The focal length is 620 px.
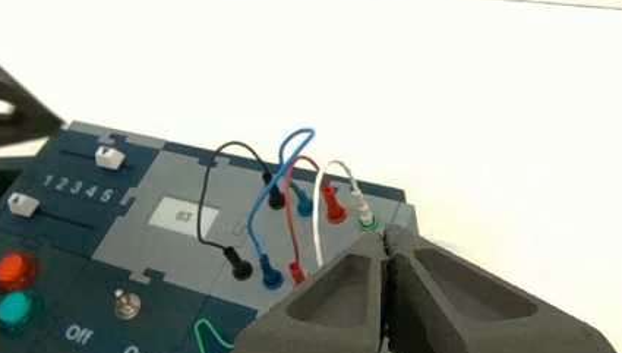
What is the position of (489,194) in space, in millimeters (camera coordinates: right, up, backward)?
(138, -13, -474)

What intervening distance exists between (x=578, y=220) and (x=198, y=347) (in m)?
0.28

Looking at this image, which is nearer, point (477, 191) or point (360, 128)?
point (477, 191)

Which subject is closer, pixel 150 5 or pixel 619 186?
pixel 619 186

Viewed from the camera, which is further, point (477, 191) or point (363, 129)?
point (363, 129)

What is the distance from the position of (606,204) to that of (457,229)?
0.362 ft

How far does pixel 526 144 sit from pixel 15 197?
15.91 inches

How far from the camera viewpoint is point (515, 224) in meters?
0.45

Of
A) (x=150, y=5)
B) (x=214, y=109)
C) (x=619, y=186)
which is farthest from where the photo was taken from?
(x=150, y=5)

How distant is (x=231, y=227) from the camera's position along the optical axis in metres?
0.44

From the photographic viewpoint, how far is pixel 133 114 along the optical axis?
2.031ft

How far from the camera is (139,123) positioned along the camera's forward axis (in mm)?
611

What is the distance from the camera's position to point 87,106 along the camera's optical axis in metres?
0.64

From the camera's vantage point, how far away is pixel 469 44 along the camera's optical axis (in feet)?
1.89

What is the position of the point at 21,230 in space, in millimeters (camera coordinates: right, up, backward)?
(-217, -40, -480)

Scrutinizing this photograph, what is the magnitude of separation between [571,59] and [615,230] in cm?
17.8

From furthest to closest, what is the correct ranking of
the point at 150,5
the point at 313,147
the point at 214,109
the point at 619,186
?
the point at 150,5, the point at 214,109, the point at 313,147, the point at 619,186

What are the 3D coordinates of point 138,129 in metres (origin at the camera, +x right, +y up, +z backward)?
(-0.166, 0.046, -0.610)

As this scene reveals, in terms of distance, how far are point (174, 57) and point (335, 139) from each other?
0.23m

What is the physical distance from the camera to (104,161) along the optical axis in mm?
495

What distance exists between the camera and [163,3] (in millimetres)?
727

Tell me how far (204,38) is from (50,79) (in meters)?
0.17

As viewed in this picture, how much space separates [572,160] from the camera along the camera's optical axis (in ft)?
1.56
